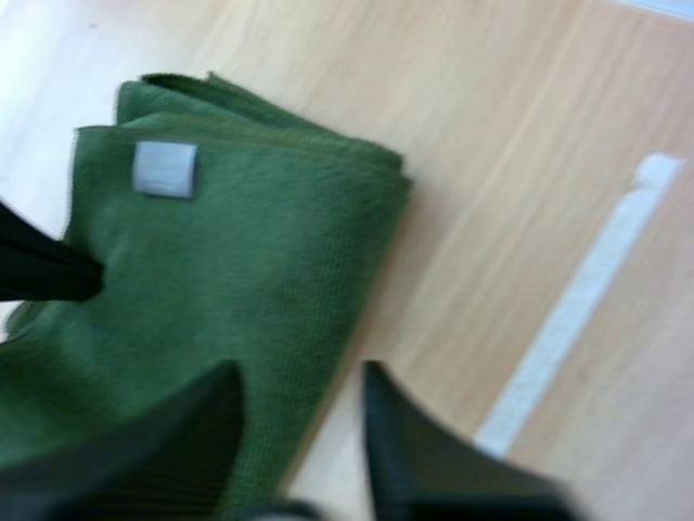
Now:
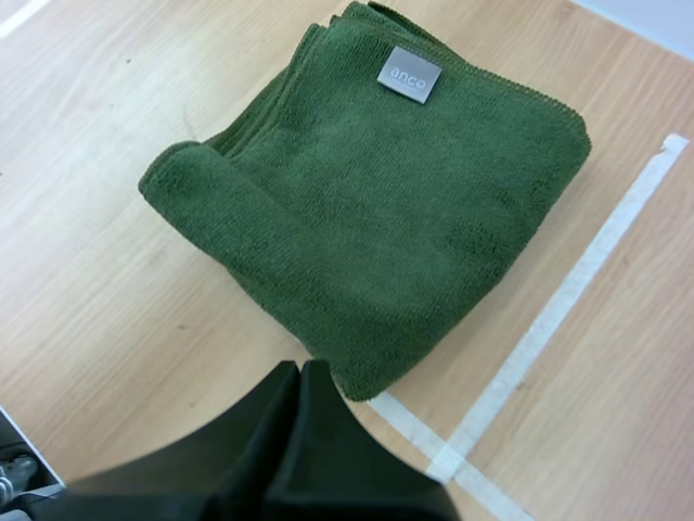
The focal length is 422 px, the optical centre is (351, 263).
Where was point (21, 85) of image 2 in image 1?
out of view
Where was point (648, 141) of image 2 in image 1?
[615, 173]
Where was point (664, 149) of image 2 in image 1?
[640, 183]
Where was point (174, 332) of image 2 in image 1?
hidden
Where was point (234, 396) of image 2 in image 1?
out of view
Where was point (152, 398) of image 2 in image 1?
out of view
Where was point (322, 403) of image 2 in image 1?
on the gripper
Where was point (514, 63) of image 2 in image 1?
[412, 85]
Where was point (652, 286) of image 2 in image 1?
[623, 410]
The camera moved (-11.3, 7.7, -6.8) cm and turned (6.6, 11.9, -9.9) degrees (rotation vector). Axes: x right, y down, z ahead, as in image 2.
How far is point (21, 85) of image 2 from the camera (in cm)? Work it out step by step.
Same point in image 1: out of view, so can't triangulate
Estimated depth: about 31.0 cm
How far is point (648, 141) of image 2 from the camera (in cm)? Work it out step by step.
Same point in image 1: (615, 173)
Lens distortion: small
Without the rotation = (615, 173) rotated by (-6.6, -11.9, 9.9) degrees = (510, 263)
Shift in x = 510 - 648 = -138 px
Pixels from centre = 510 - 351 = 159 px
Depth = (focal length * move right - pixels from centre * move ahead) / shift = (422 * (-11.3) - 159 * (-6.8)) / (-138) = (-4768.6 - (-1081.2)) / (-138) = -3687.4 / (-138) = 26.7 cm
